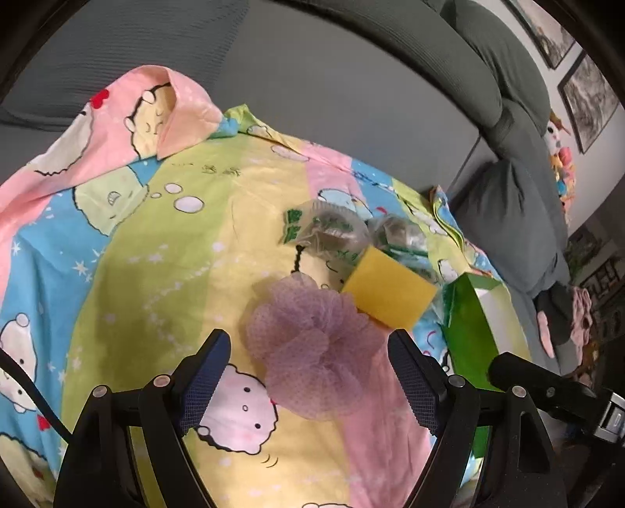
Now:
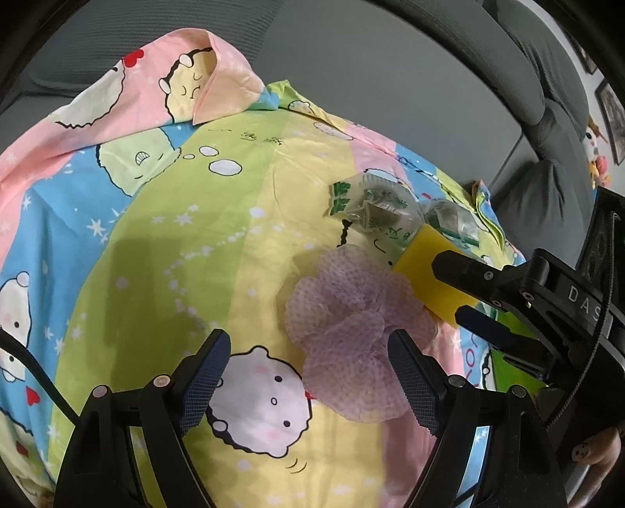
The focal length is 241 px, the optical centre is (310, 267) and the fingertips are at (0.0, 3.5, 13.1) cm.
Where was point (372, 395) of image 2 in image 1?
[325, 398]
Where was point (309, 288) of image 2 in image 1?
[265, 313]
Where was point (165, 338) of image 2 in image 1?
[151, 363]
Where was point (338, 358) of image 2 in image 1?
[292, 370]
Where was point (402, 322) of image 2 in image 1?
[349, 335]
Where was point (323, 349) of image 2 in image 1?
[279, 362]
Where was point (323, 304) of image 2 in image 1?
[277, 326]
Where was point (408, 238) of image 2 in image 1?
[356, 258]
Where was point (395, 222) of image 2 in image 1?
[342, 245]
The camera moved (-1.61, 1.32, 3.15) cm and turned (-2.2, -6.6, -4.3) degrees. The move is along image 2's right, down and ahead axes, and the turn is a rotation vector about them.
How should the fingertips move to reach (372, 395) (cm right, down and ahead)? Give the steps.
Match in image 1: (325, 398)
Lens distortion: too large to triangulate
Depth by eye ≈ 12.5 cm
Right of the camera ≈ 3.7 cm
Down from the camera ≈ 7.5 cm
Offset = (right, down, depth) − fingertips = (3.7, 7.5, 12.5) − (0.0, 3.5, 13.1) = (3.7, 4.0, -0.6) cm
Would closing now pinch that exact spot? no
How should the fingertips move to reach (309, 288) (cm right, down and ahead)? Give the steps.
Match in image 1: (265, 313)
Lens distortion: too large to triangulate
Depth by eye ≈ 15.8 cm
Right of the camera = (x − centre x) × depth / focal length = (309 − 310) × 15.8 / 241 = -0.1 cm
Down from the camera = (y − centre y) × depth / focal length = (288 − 267) × 15.8 / 241 = 1.4 cm
Offset = (right, down, depth) − fingertips = (-0.1, 1.4, 15.8) − (0.0, 3.5, 13.1) = (-0.1, -2.1, 2.7) cm
Would closing now pinch that exact spot? no
